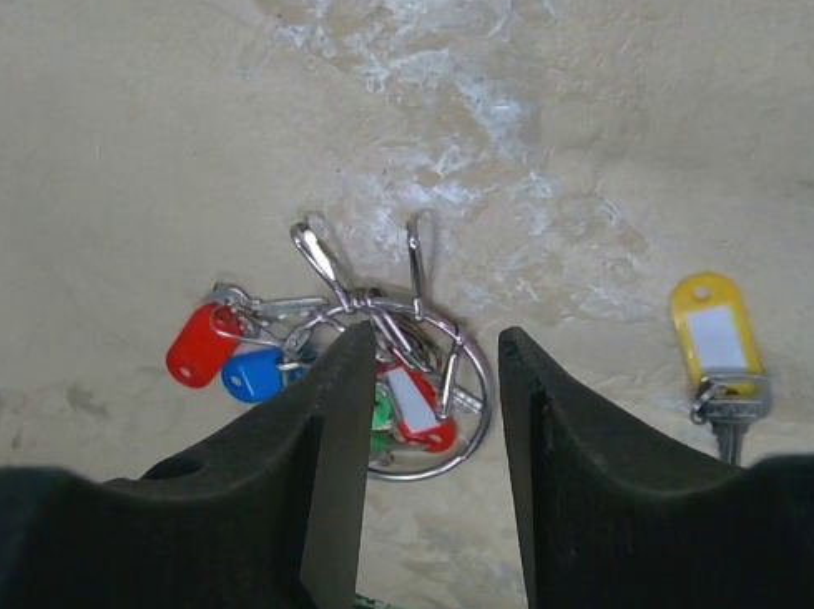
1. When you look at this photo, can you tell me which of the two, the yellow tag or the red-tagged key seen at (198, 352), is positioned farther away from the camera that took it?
the red-tagged key
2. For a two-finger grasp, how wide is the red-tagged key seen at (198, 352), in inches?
0.9 in
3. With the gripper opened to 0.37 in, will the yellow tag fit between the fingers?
nope
